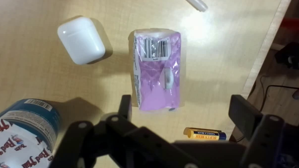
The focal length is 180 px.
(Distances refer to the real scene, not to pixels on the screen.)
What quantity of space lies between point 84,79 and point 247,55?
25.4 centimetres

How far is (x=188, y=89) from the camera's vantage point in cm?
29.6

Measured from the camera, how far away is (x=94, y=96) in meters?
0.27

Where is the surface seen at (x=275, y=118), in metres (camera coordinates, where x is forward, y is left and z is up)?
(0.117, -0.081, -0.022)

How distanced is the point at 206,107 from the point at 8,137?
0.27 metres

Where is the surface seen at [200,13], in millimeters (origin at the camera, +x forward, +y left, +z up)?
(257, -72, 99)

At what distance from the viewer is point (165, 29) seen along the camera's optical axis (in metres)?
0.26

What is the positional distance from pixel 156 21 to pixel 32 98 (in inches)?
8.05

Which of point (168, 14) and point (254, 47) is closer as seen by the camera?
point (168, 14)

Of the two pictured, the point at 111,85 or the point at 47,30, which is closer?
the point at 47,30

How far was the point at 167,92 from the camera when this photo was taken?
0.26 m

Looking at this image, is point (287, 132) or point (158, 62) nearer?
point (287, 132)

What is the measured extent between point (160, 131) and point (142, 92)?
0.317 feet

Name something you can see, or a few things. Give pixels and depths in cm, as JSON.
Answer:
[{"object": "purple packet", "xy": [158, 73], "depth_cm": 25.0}]

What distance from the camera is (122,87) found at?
0.27 m

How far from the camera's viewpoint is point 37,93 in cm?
25.5

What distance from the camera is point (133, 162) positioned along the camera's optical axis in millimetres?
99

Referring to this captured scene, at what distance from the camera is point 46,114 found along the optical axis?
23.4cm
